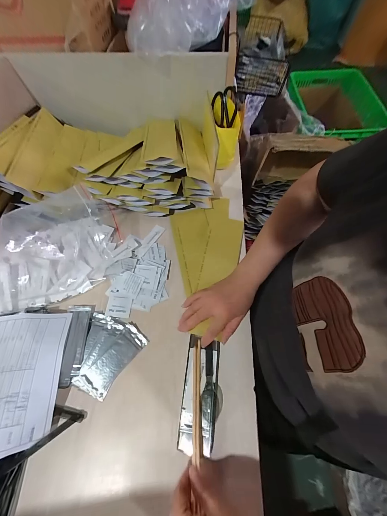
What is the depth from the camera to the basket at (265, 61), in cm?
68.0
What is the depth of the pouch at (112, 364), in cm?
39.4
